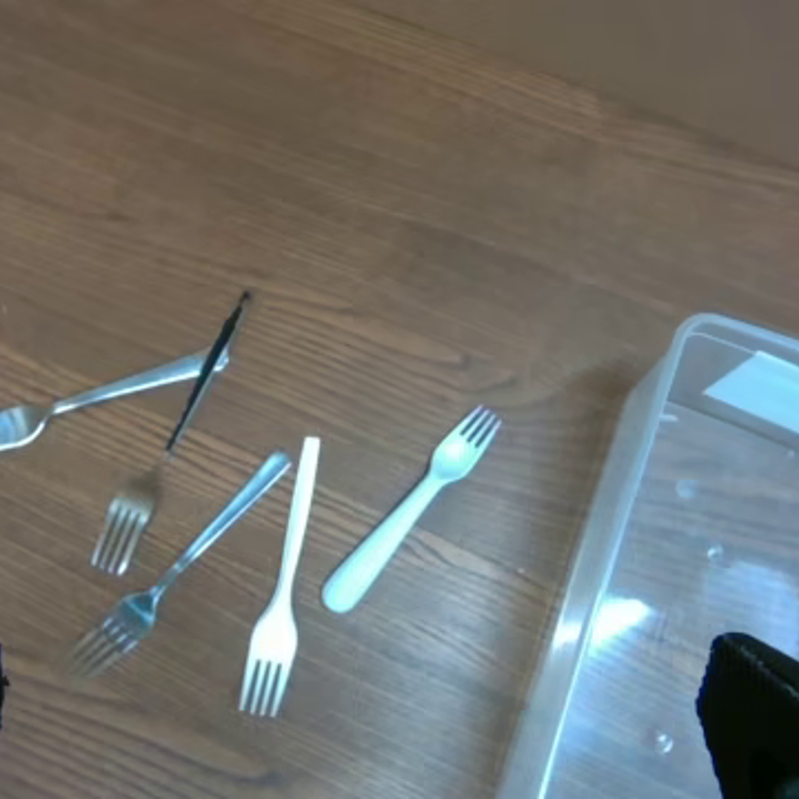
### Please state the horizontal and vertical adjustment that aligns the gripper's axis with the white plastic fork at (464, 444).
You'd move 7.1 cm right and 16.0 cm down.

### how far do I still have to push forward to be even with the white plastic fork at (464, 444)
Estimated 33.9 cm.

